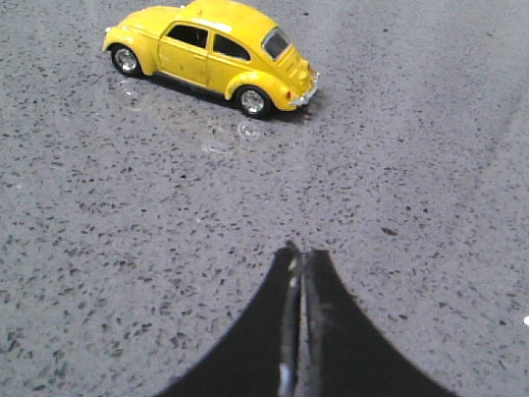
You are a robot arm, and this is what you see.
- How long do you think the yellow beetle is? No need to be exact.
- Roughly 0.10 m.
- open gripper how much for the yellow beetle? No need to be exact.
- Roughly 0.05 m.
- Tell me the distance from the viewpoint to the yellow beetle. No need to be exact.
- Roughly 0.23 m.
